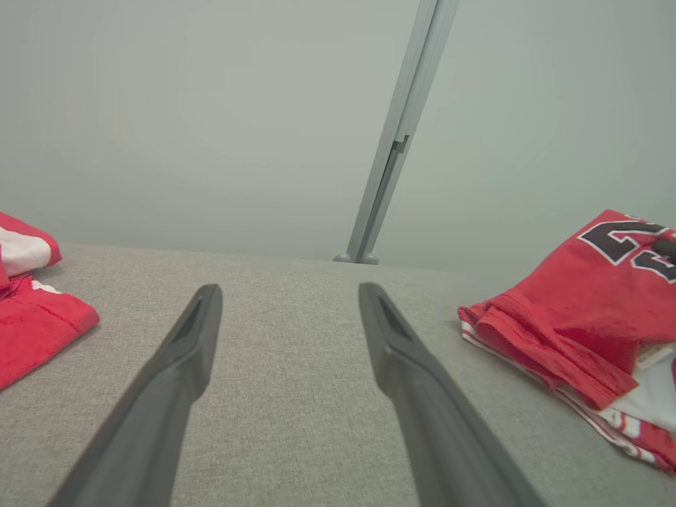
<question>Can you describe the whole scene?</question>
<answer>Two dark gripper fingers extend over a mostly bare grey surface. Red and white fabric lies at the left edge, and a folded red garment with white trim and printed numerals lies on the right. Behind the surface are a pale, plain backdrop and a slanted grey metal post.</answer>
<question>Distance of the grey metal post seen at (x=396, y=133) relative to the pale wall seen at (x=165, y=105)? Measure in centimeters. Digits only.</question>
<answer>41.6</answer>
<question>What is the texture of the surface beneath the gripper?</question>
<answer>Fine, speckled and fabric-like</answer>
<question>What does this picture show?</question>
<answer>A two-fingered gripper reaches over a grey surface with red and white fabric lying on both sides.</answer>
<question>How much extra distance from the camera does the grey metal post seen at (x=396, y=133) have compared with the pale wall seen at (x=165, y=105)? Measure in centimeters. Digits only.</question>
<answer>15.1</answer>
<question>distance from camera to point (x=157, y=363)? Measure in centimeters. Digits only.</question>
<answer>6.9</answer>
<question>please estimate depth for point (x=384, y=227)
Measure in centimeters. Digits only.</question>
<answer>78.6</answer>
